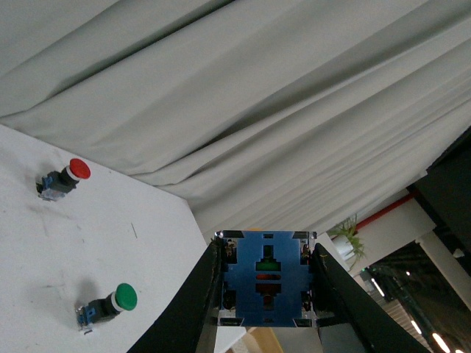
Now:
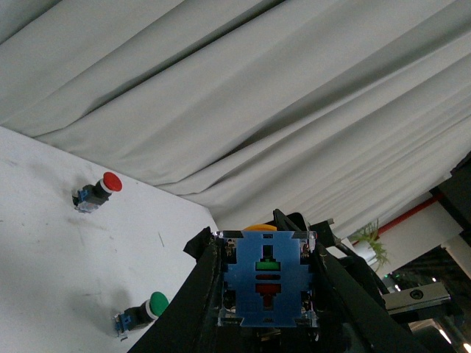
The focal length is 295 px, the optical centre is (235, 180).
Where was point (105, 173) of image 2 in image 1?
[72, 160]
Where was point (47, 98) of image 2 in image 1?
[5, 75]
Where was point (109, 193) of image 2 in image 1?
[76, 181]
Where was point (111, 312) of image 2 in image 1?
[75, 305]
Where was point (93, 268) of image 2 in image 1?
[56, 259]
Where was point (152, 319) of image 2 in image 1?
[118, 312]
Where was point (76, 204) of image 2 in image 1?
[40, 192]
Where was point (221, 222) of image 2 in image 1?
[199, 215]
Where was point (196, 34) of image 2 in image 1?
[170, 15]
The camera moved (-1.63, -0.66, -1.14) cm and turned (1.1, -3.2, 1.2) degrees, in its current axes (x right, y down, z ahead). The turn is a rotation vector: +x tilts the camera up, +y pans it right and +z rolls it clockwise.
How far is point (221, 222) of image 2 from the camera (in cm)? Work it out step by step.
Match in image 1: (199, 215)
Lens distortion: small
With the camera's turn undone = (199, 215) rotated by (-1.1, 3.2, -1.2) degrees = (216, 221)
Disparity in x = 216 - 221 = -5 px, too small to triangulate
Depth: about 103.5 cm
